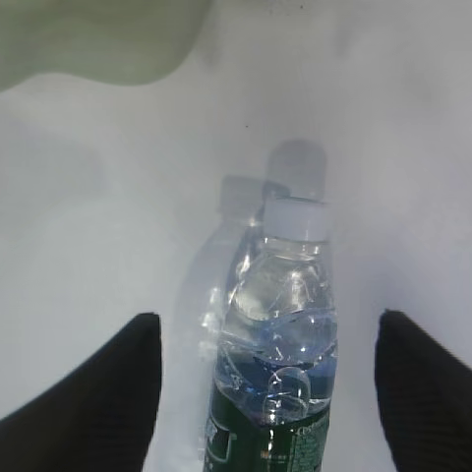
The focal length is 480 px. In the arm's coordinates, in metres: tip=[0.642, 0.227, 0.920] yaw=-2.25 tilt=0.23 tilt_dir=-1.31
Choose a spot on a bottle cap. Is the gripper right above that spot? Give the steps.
Bottle cap: at (292, 218)
Going straight down, the gripper lands at: (230, 230)
Offset right in the picture ≈ 0.026 m
Offset up in the picture ≈ 0.013 m
Picture right, in the arm's axes = (cos(yaw), sin(yaw)) = (cos(-2.25), sin(-2.25)) = (-0.628, -0.778)
Picture up, in the arm's axes = (-sin(yaw), cos(yaw)) = (0.778, -0.628)
Move = offset right × picture right + offset up × picture up = 0.026 × (-0.628, -0.778) + 0.013 × (0.778, -0.628) = (-0.006, -0.028) m
New position = tip + move = (0.642, 0.227) + (-0.006, -0.028) = (0.636, 0.199) m
Distance to move = √((-0.006)² + (-0.028)²) = 0.029 m
Lined up (within 0.02 m)? 0.029 ≥ 0.02, so no
